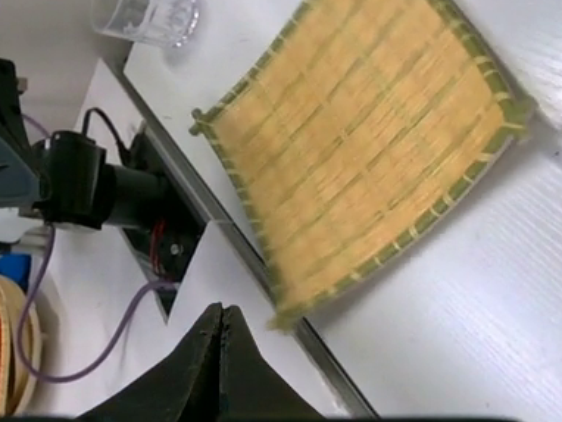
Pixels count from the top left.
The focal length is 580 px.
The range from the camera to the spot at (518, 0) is 33 centimetres.
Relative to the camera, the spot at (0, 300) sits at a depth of 81 centimetres.
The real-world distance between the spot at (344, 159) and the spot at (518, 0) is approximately 14 centimetres.
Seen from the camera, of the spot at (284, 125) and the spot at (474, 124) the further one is the spot at (284, 125).
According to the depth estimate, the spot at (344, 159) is 41 centimetres from the camera.
